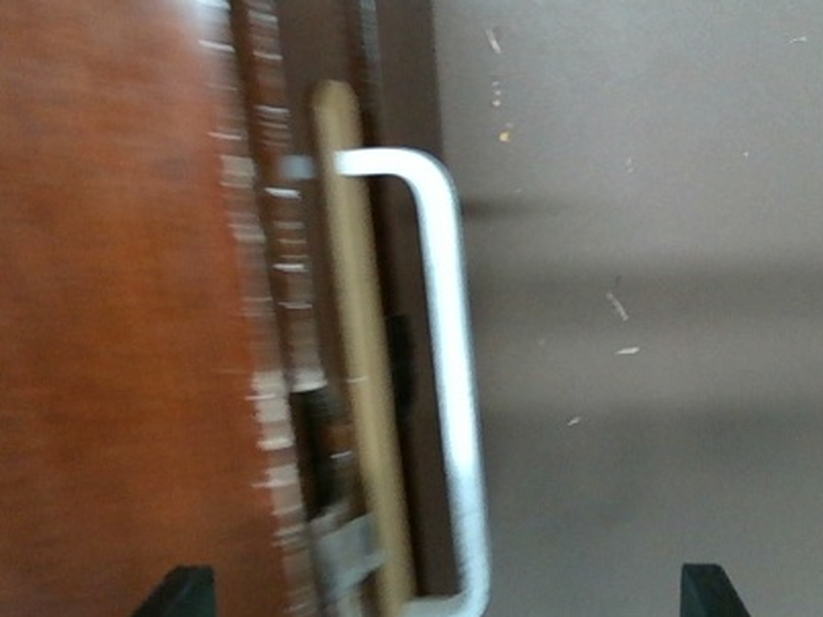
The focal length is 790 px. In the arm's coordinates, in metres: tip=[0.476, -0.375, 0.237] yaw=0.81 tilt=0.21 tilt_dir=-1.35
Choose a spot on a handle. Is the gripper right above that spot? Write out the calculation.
Handle: pixel (454, 381)
Going straight down, the gripper lands at: (533, 283)
Error right in the image ≈ -0.013 m
Error up in the image ≈ 0.011 m (measured parallel to the ground, though from here the point appears below the landing spot)
Image right, in the arm's axes = (cos(yaw), sin(yaw)) = (cos(0.81), sin(0.81)) = (0.689, 0.724)
Image up, in the arm's axes = (-sin(yaw), cos(yaw)) = (-0.724, 0.689)
Move = error right × image right + error up × image up = -0.013 × (0.689, 0.724) + 0.011 × (-0.724, 0.689) = (-0.017, -0.002) m
Target = tip + move = (0.476, -0.375) + (-0.017, -0.002) = (0.459, -0.377) m
Distance to move = √((-0.017)² + (-0.002)²) = 0.017 m
Lined up (within 0.02 m)? 0.017 < 0.02, so yes
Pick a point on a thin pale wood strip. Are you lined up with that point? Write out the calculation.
Thin pale wood strip: pixel (362, 397)
Going straight down, the gripper lands at: (533, 283)
Error right in the image ≈ -0.039 m
Error up in the image ≈ 0.010 m (measured parallel to the ground, though from here the point appears below the landing spot)
Image right, in the arm's axes = (cos(yaw), sin(yaw)) = (cos(0.81), sin(0.81)) = (0.689, 0.724)
Image up, in the arm's axes = (-sin(yaw), cos(yaw)) = (-0.724, 0.689)
Move = error right × image right + error up × image up = -0.039 × (0.689, 0.724) + 0.010 × (-0.724, 0.689) = (-0.034, -0.021) m
Target = tip + move = (0.476, -0.375) + (-0.034, -0.021) = (0.442, -0.396) m
Distance to move = √((-0.034)² + (-0.021)²) = 0.040 m
Lined up (within 0.02 m)? 0.040 ≥ 0.02, so no
